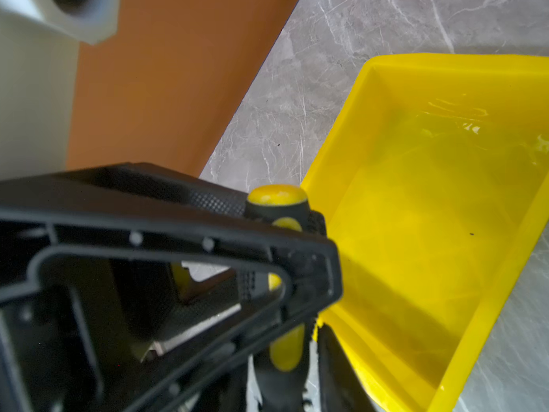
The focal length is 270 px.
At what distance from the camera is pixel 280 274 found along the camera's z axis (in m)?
0.064

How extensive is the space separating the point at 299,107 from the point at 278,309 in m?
0.394

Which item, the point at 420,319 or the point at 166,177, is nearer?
the point at 166,177

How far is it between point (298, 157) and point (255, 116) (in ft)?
0.494

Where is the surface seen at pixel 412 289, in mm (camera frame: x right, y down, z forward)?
(126, 71, 244)

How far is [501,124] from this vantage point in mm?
230

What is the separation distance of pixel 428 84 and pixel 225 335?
0.267 meters

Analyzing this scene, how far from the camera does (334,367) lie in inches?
3.01

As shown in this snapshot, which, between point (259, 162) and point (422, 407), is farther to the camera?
point (259, 162)

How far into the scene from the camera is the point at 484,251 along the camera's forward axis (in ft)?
0.710

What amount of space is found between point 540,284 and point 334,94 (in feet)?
0.984

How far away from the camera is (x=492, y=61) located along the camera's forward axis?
0.188 metres

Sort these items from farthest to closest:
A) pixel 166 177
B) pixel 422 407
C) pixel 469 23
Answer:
pixel 469 23 > pixel 422 407 > pixel 166 177

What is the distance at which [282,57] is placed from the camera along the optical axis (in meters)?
0.491

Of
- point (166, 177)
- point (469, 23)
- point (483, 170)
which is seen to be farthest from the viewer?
point (469, 23)

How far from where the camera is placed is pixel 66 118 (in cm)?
9.0

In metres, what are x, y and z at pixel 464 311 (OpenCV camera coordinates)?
(0.153, 0.079, 0.215)

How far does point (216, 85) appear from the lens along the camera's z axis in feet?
1.861

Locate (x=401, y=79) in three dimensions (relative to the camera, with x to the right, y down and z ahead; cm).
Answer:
(12.6, -11.8, 25.2)

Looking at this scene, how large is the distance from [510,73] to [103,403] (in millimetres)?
271

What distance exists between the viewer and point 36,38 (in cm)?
7.4

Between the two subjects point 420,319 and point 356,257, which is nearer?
point 420,319

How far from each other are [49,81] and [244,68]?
569 millimetres
